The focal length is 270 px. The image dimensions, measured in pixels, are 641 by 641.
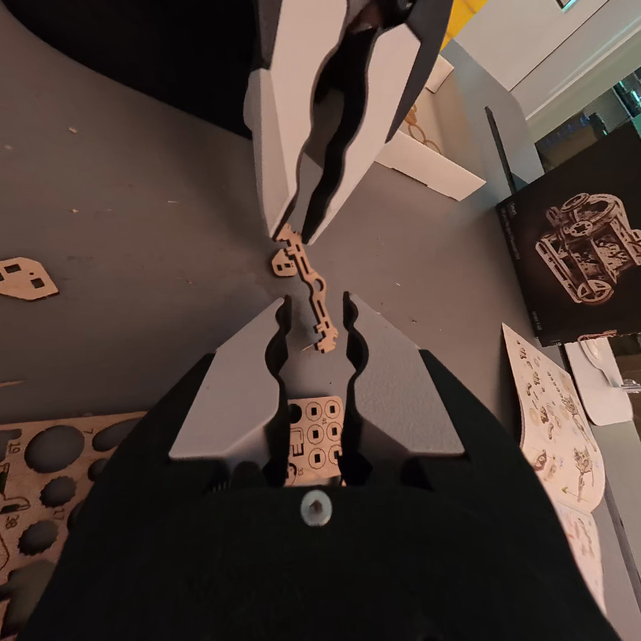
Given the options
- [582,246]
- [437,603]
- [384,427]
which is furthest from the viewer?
[582,246]

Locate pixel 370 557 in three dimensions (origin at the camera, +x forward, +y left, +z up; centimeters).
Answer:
(4.4, -0.8, -3.9)

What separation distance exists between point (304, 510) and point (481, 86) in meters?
0.719

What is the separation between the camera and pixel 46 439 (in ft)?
0.337

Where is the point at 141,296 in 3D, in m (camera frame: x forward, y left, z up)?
(0.132, 0.088, 0.012)

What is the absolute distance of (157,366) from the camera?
0.418 ft

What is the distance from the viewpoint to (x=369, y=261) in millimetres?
220

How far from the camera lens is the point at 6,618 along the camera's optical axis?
0.283ft

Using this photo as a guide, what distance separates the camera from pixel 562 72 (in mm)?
2276

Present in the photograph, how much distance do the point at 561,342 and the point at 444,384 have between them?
32.1 centimetres

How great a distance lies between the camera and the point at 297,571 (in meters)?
0.043

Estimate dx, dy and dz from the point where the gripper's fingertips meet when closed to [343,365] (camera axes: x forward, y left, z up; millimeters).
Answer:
(26, -17, -43)

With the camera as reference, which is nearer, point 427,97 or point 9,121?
point 9,121

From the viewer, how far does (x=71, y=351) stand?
0.373 ft

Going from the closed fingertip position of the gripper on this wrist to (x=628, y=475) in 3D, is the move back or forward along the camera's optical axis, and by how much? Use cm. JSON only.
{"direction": "forward", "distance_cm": 18.9}

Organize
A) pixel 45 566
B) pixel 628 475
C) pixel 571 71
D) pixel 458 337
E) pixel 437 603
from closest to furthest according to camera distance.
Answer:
1. pixel 437 603
2. pixel 45 566
3. pixel 458 337
4. pixel 628 475
5. pixel 571 71

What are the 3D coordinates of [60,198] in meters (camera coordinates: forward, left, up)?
(0.127, 0.123, 0.058)

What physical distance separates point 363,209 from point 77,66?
0.197m

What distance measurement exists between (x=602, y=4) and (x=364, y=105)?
3759mm

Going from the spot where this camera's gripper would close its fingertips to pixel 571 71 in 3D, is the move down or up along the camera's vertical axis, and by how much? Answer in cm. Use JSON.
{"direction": "up", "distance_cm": 204.7}

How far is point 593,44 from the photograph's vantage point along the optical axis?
83.45 inches

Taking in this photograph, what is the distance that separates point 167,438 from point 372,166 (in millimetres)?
276

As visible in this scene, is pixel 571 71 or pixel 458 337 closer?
pixel 458 337

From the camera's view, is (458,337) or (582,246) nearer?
(458,337)

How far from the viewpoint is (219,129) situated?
183 mm

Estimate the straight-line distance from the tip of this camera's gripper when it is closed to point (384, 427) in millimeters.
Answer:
95
